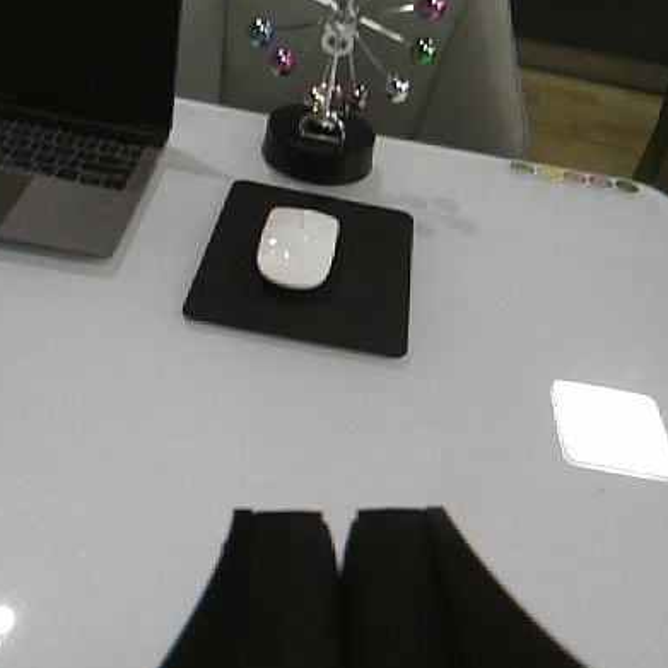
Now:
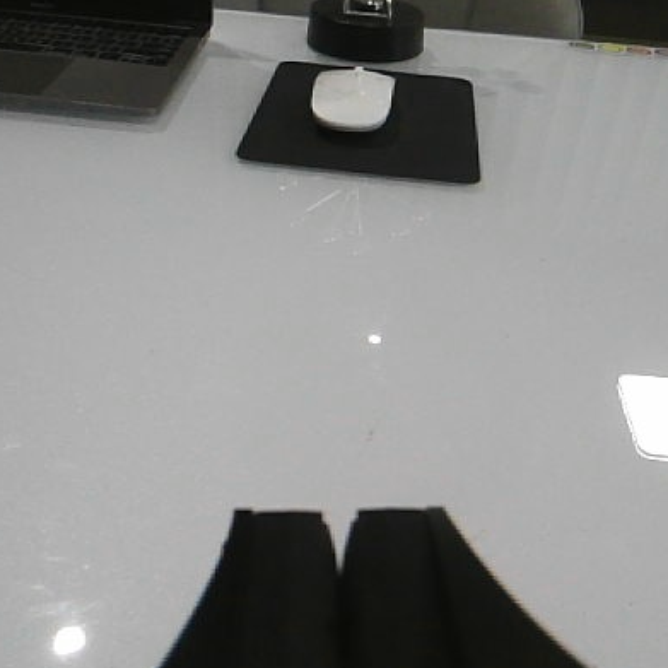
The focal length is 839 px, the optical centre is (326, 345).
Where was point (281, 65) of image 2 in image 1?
[234, 186]
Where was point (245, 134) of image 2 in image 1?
[192, 284]
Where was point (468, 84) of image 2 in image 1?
[410, 220]
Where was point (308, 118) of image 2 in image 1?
[254, 269]
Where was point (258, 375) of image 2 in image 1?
[184, 602]
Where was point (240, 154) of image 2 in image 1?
[186, 311]
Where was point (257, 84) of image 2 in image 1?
[209, 212]
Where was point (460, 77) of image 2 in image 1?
[403, 210]
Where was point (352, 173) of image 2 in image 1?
[291, 339]
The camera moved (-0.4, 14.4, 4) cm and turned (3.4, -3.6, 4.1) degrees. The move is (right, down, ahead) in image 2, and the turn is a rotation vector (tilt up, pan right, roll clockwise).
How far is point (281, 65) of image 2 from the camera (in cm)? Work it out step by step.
In image 1: (234, 186)
Lens distortion: small
Corrected for the turn = (234, 186) rotated by (-3.4, 3.6, -4.1) degrees = (278, 243)
Shift in y = 243 - 65 = 178 px
Pixels from centre = 243 - 345 = -102 px
Depth = (focal length * move down - pixels from centre * move ahead) / shift = (839 * 14.4 - (-102) * 4) / 178 = (12081.6 - (-408)) / 178 = 12489.6 / 178 = 70.2 cm
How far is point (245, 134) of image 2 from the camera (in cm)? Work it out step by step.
In image 1: (192, 284)
Lens distortion: small
Corrected for the turn = (192, 284) rotated by (-3.4, 3.6, -4.1) degrees = (244, 342)
Shift in y = 342 - 134 = 208 px
Pixels from centre = 342 - 345 = -3 px
Depth = (focal length * move down - pixels from centre * move ahead) / shift = (839 * 14.4 - (-3) * 4) / 208 = (12081.6 - (-12)) / 208 = 12093.6 / 208 = 58.1 cm
